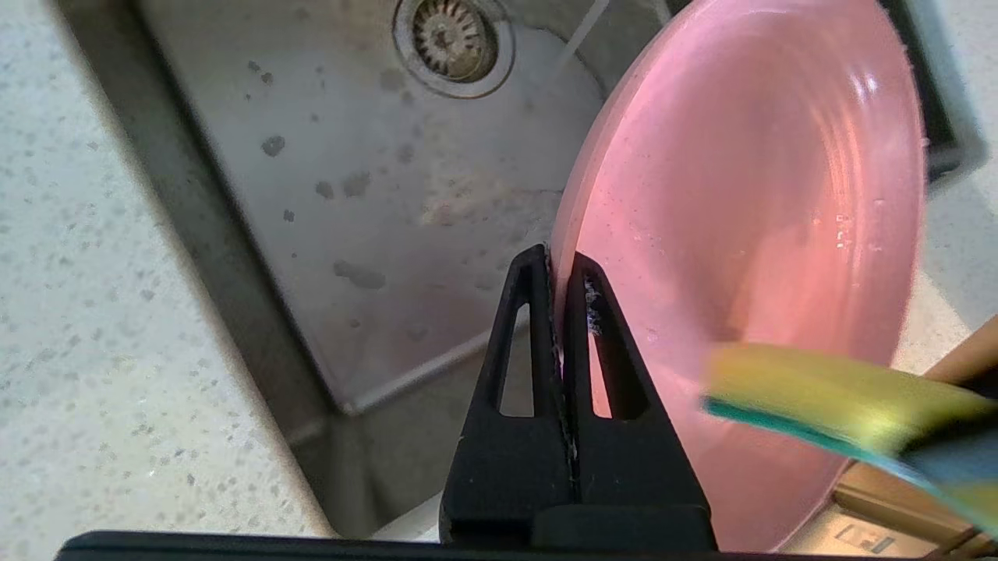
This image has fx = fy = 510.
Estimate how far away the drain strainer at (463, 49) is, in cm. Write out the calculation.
Physical size ≈ 10.6 cm
Opposite edges: (398, 49), (513, 49)
Apparent size = 513 − 398 = 115 px
Distance = focal length × physical size / apparent size = 510 × 10.6 / 115 = 47.0 cm
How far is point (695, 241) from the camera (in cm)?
17.1
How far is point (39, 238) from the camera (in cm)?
18.4
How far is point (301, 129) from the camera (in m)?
0.39
